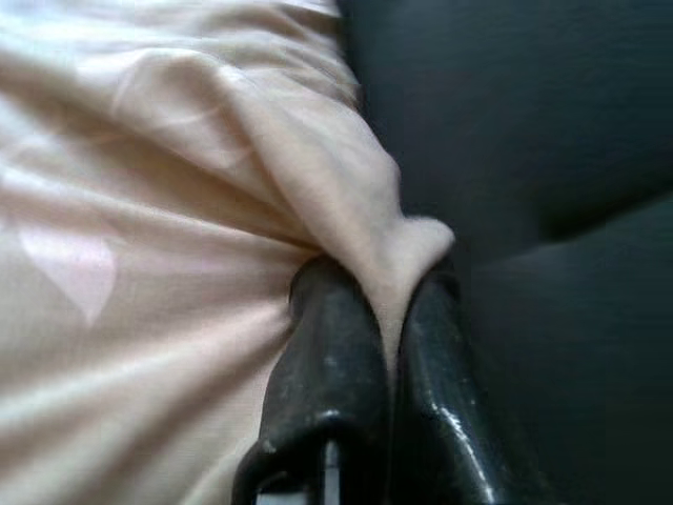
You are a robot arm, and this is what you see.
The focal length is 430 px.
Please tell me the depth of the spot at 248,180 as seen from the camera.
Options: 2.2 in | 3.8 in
3.8 in
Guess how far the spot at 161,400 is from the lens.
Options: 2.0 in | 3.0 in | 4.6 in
3.0 in
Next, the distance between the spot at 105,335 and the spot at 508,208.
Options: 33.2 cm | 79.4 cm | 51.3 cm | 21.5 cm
21.5 cm
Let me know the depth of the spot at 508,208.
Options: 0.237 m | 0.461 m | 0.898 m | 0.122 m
0.237 m
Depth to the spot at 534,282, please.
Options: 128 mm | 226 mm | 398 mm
226 mm
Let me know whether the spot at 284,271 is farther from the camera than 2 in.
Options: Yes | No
Yes
